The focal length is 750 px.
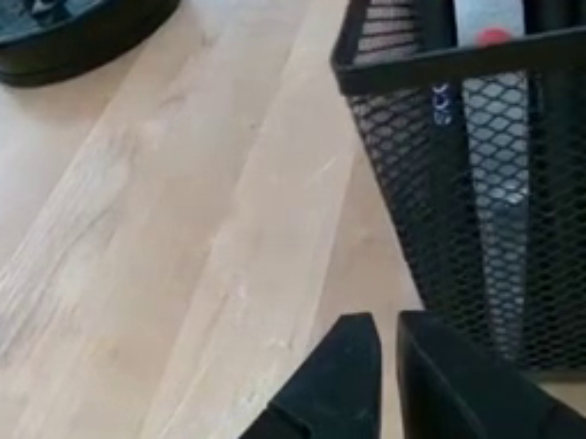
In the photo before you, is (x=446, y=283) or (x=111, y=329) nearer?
(x=446, y=283)

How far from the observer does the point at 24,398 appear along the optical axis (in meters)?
0.244

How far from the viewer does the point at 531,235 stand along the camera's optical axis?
0.156m

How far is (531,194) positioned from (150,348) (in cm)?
13.9

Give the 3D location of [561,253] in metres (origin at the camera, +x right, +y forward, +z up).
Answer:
(0.057, 0.158, -0.007)

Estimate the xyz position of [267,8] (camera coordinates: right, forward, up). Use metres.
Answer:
(-0.013, 0.390, 0.111)

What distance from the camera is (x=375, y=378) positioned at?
0.274 feet

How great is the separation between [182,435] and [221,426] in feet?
0.039

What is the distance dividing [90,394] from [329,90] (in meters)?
0.156

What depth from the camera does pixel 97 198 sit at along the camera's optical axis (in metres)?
0.315

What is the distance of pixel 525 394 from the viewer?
0.077 metres

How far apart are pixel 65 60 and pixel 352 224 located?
22.8cm

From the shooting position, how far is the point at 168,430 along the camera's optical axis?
0.215 m

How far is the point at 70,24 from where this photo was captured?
396 mm

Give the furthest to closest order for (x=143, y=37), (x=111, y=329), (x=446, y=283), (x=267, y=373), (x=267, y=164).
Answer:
1. (x=143, y=37)
2. (x=267, y=164)
3. (x=111, y=329)
4. (x=267, y=373)
5. (x=446, y=283)

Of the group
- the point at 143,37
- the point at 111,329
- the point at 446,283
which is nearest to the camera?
the point at 446,283

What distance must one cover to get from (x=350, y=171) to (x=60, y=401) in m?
0.125

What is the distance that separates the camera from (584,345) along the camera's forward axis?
0.173 m

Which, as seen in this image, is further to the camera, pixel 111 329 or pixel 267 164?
pixel 267 164

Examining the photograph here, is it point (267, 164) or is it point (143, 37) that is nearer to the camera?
point (267, 164)

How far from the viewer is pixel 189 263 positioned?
265mm

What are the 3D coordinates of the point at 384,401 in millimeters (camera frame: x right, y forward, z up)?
(24, 197, -48)

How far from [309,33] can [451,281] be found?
0.705 ft
